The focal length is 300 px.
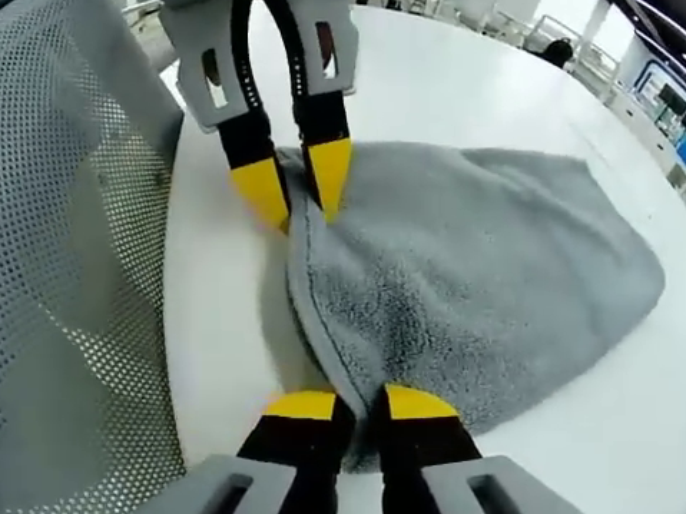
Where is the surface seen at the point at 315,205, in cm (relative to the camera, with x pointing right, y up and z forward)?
(-1.4, 2.7, 15.8)

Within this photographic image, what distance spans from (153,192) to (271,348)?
0.120 metres

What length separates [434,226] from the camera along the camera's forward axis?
175 millimetres

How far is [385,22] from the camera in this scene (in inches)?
18.62

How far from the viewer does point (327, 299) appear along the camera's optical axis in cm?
13.9

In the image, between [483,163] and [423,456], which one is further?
[483,163]

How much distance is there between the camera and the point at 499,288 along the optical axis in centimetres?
15.6

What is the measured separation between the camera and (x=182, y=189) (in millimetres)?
173

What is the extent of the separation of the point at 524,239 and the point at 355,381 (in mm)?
148

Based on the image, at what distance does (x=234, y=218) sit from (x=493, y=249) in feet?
0.517

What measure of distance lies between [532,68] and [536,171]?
0.629 m

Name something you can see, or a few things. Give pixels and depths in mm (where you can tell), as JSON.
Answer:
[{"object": "desk", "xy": [623, 418]}, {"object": "towel", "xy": [480, 292], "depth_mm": 152}]

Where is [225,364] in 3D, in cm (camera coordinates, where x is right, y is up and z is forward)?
(-5.4, -5.0, 12.7)

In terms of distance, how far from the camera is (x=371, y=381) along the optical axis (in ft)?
0.390

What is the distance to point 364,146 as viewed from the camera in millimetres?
201

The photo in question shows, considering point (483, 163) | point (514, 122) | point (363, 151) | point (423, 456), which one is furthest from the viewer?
point (514, 122)

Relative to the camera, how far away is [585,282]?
0.546ft

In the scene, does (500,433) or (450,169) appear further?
(450,169)
